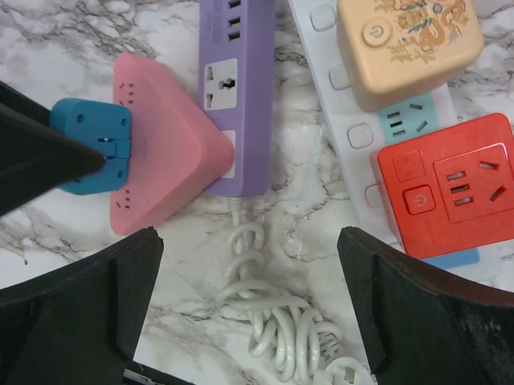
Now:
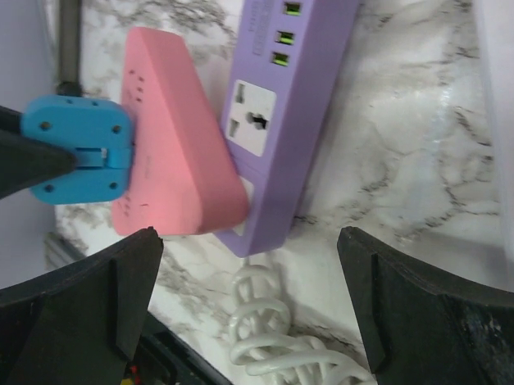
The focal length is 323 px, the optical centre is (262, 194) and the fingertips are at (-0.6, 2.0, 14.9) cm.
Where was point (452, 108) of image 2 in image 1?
[324, 138]
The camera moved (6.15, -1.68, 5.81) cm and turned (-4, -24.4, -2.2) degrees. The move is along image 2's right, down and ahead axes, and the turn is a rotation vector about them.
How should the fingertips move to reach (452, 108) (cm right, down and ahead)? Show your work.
Same point in image 1: (324, 138)
Lens distortion: small
With the camera's turn undone = (324, 138) rotated by (4, 24.4, 2.2) degrees = (496, 106)
Parallax in x = 496 - 452 = 44 px
Pixels from centre = 496 - 262 = 234 px
Depth = (focal length * move right - pixels from centre * move ahead) / parallax = (323 * 6.15 - 234 * 5.81) / 44 = (1986.45 - 1359.54) / 44 = 626.91 / 44 = 14.2 cm
Right of the camera ~ 8.5 cm
Down from the camera ~ -3.8 cm
Offset = (right, down, depth) - fingertips = (8.5, -3.8, 14.2) - (-0.6, 2.0, 14.9) = (9.1, -5.8, -0.7) cm
Between the fingers? no
